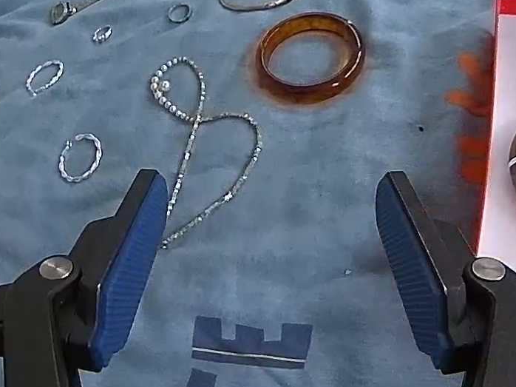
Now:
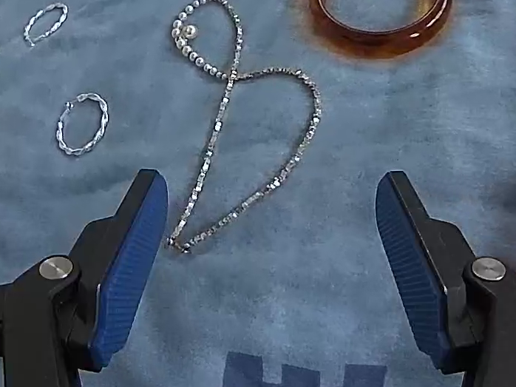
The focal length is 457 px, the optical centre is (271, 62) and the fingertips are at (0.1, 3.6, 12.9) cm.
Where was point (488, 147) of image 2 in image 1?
[382, 165]
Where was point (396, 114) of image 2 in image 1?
[316, 143]
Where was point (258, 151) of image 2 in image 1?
[216, 173]
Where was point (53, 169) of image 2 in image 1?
[57, 193]
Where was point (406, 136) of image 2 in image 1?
[323, 159]
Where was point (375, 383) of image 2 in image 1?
[304, 337]
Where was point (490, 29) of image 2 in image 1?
[392, 79]
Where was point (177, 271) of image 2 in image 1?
[159, 261]
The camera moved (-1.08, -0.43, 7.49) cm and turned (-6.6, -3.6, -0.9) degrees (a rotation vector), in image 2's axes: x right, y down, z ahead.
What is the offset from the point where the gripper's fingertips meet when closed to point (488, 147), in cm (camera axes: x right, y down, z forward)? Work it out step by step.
Match in image 1: (382, 165)
Lens distortion: too large to triangulate
Depth by eye ≈ 16.6 cm
Right of the camera ≈ 8.7 cm
Down from the camera ≈ 3.4 cm
From the fingertips = (right, down, depth) − fingertips = (8.7, 3.4, 16.6) − (0.1, 3.6, 12.9) = (8.6, -0.2, 3.7) cm
Between the fingers? no
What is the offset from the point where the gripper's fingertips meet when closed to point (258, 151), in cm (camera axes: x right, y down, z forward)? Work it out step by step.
Match in image 1: (216, 173)
Lens distortion: too large to triangulate
Depth by eye ≈ 20.0 cm
Right of the camera = (x − centre x) × depth / focal length = (258 − 271) × 20.0 / 457 = -0.6 cm
Down from the camera = (y − centre y) × depth / focal length = (151 − 62) × 20.0 / 457 = 3.9 cm
From the fingertips = (right, down, depth) − fingertips = (-0.6, 3.9, 20.0) − (0.1, 3.6, 12.9) = (-0.7, 0.3, 7.1) cm
Between the fingers? no
